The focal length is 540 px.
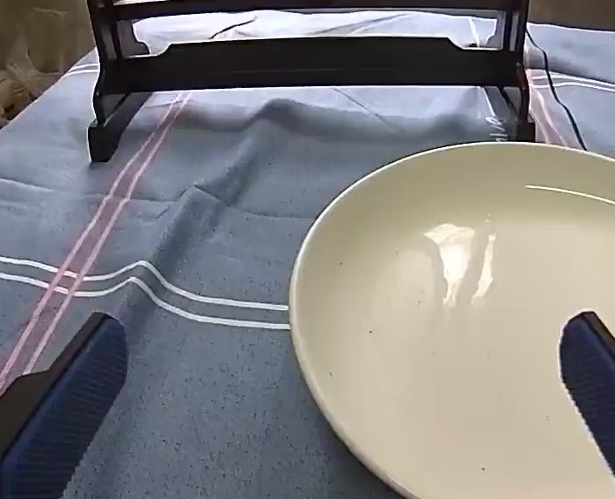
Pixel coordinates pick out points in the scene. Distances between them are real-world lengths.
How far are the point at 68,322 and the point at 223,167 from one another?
0.154 metres

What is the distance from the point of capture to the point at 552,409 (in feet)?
0.699

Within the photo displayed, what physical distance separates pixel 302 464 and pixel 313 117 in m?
0.296

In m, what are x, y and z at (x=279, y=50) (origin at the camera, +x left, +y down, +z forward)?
(0.025, -0.163, 0.418)

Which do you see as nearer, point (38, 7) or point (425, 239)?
point (425, 239)

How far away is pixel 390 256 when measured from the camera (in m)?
0.291

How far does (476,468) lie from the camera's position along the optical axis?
19.6 centimetres

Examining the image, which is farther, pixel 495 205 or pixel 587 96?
pixel 587 96

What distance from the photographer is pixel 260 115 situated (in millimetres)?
428

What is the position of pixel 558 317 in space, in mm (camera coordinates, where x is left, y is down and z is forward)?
(-127, 38, 252)

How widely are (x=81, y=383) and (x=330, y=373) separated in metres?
0.138

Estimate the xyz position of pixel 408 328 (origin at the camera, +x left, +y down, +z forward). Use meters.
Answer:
(-0.049, 0.039, 0.256)

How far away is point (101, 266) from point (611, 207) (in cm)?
31.6

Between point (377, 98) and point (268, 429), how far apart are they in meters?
0.326

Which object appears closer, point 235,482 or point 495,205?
point 235,482

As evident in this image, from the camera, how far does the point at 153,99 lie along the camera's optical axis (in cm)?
47.4

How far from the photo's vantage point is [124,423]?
224 mm

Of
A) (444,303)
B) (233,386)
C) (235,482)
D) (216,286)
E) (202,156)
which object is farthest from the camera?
(202,156)

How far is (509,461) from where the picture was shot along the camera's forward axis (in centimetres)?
19.7

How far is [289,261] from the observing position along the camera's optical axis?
12.20 inches

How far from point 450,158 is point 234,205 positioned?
142 mm

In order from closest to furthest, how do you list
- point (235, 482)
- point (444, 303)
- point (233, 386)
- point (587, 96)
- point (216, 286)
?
point (235, 482), point (233, 386), point (444, 303), point (216, 286), point (587, 96)

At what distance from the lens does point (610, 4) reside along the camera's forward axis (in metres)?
0.926
